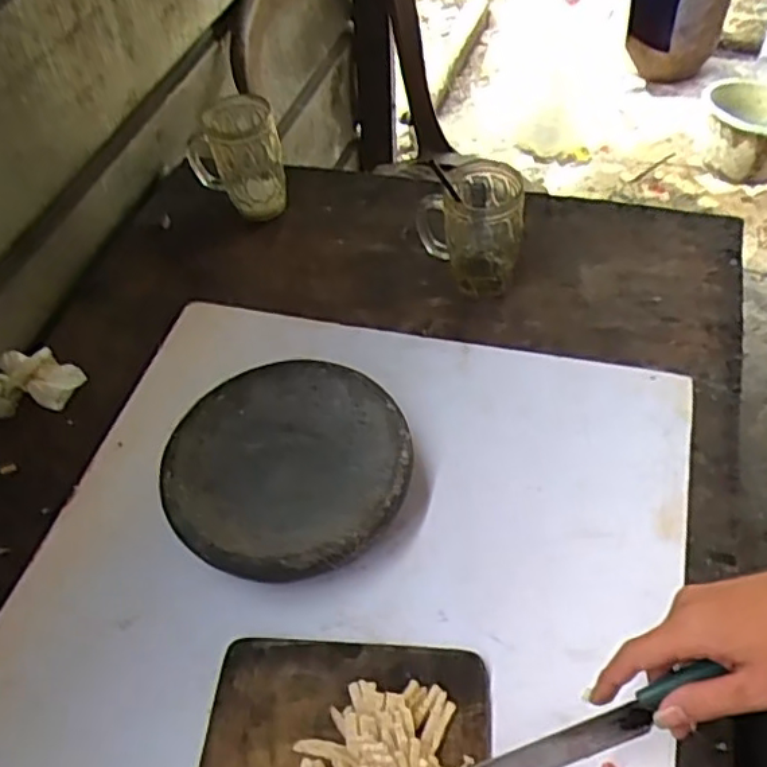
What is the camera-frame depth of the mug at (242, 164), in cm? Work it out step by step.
Edges: (249, 95), (249, 219)
True size across the view ≈ 14.0 cm
Size in pixels = 219 - 95 = 124 px
Focal length ≈ 770 px
Depth = focal length × true size / size in pixels = 770 × 14.0 / 124 = 86.9 cm
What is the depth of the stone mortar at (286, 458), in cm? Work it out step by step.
Edges: (159, 468), (412, 468)
True size across the view ≈ 21.3 cm
Size in pixels = 412 - 159 = 253 px
Depth = focal length × true size / size in pixels = 770 × 21.3 / 253 = 64.8 cm
